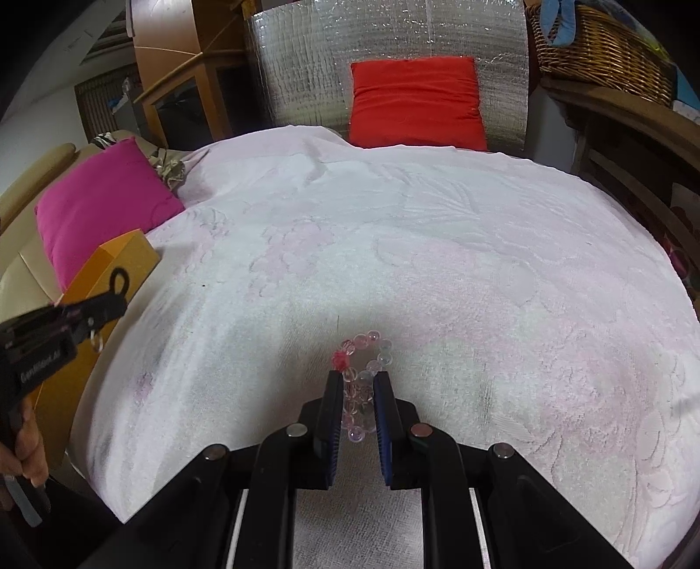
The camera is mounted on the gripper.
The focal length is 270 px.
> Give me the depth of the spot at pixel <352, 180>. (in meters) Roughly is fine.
0.40 m
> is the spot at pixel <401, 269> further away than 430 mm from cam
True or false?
False
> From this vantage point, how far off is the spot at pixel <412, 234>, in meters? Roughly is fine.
0.26 m
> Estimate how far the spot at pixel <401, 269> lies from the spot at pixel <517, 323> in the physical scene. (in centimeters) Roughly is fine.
11 cm
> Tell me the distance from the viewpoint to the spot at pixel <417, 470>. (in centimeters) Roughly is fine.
7 cm
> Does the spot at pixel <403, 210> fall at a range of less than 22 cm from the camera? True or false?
False
